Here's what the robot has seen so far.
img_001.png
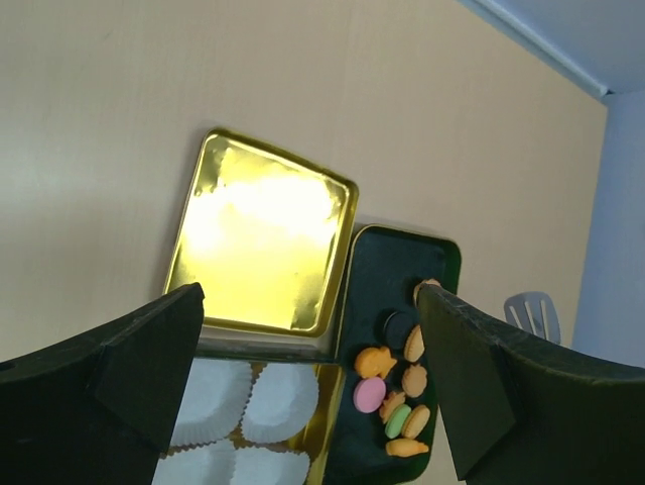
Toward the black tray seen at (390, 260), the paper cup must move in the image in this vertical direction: up.
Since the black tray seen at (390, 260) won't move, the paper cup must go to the right in the image to meet it.
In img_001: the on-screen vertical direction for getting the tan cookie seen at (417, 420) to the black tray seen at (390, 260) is up
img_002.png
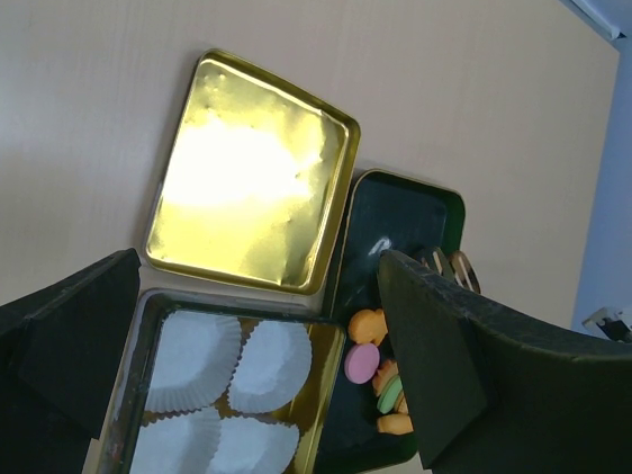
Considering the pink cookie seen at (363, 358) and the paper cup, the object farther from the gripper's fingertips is the pink cookie.
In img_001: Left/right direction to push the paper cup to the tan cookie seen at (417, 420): right.
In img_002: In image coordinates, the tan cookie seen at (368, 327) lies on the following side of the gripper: right.
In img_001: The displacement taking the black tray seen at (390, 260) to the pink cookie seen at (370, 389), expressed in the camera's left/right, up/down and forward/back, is 0.03 m to the left, 0.15 m down and 0.01 m back.
